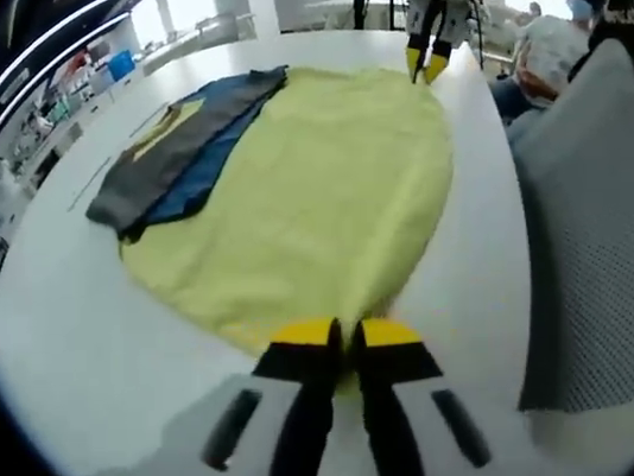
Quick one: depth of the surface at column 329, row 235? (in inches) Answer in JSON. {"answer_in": 6.4}
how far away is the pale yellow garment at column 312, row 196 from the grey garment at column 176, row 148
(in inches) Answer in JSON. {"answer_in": 7.9}
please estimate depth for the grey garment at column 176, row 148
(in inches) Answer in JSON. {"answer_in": 10.2}
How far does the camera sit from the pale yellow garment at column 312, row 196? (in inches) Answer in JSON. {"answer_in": 7.2}
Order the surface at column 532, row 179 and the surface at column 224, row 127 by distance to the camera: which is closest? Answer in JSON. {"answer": "surface at column 532, row 179"}
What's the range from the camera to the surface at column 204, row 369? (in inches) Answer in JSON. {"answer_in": 5.0}
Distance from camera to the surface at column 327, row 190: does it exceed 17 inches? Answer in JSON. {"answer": false}
